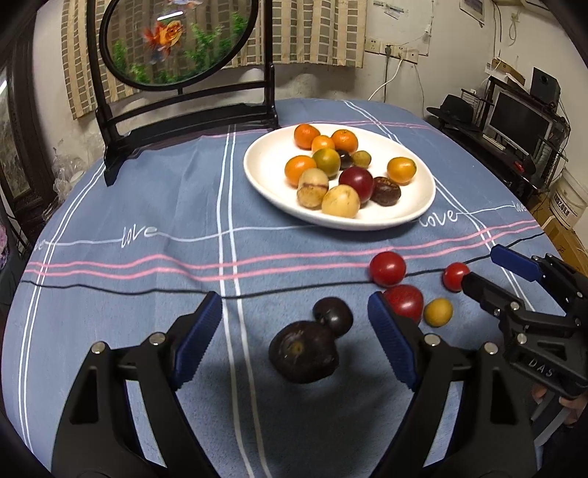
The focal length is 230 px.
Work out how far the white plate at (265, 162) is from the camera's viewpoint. approx. 30.1 cm
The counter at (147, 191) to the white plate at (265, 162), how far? approx. 18.2 cm
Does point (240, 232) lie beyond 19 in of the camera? no
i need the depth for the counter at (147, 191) approx. 28.0 cm
